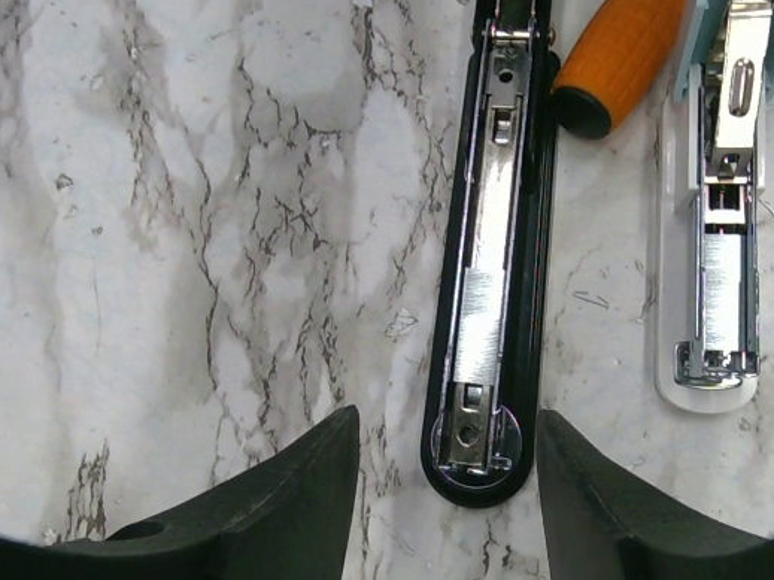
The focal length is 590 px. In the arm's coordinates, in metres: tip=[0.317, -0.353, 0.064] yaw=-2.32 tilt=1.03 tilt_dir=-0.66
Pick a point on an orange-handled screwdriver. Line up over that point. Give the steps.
Orange-handled screwdriver: pixel (619, 55)
Spot straight below the gripper: (458, 425)
Offset right in the image ≈ 0.049 m
Offset up in the image ≈ 0.109 m
Image right, in the arm's axes = (cos(yaw), sin(yaw)) = (cos(-2.32), sin(-2.32)) = (-0.681, -0.732)
Image up, in the arm's axes = (-sin(yaw), cos(yaw)) = (0.732, -0.681)
Move = offset right × image right + offset up × image up = 0.049 × (-0.681, -0.732) + 0.109 × (0.732, -0.681) = (0.046, -0.110) m
Target = tip + move = (0.317, -0.353) + (0.046, -0.110) = (0.363, -0.463) m
Distance to move = √(0.046² + (-0.110)²) = 0.119 m
Lined up before the move (within 0.02 m)? 0.119 ≥ 0.02, so no
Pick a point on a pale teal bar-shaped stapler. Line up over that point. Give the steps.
Pale teal bar-shaped stapler: pixel (741, 30)
Spot straight below the gripper: (458, 425)
Offset right in the image ≈ 0.077 m
Offset up in the image ≈ 0.101 m
Image right, in the arm's axes = (cos(yaw), sin(yaw)) = (cos(-2.32), sin(-2.32)) = (-0.681, -0.732)
Image up, in the arm's axes = (-sin(yaw), cos(yaw)) = (0.732, -0.681)
Move = offset right × image right + offset up × image up = 0.077 × (-0.681, -0.732) + 0.101 × (0.732, -0.681) = (0.021, -0.125) m
Target = tip + move = (0.317, -0.353) + (0.021, -0.125) = (0.338, -0.478) m
Distance to move = √(0.021² + (-0.125)²) = 0.127 m
Lined up before the move (within 0.02 m)? 0.127 ≥ 0.02, so no
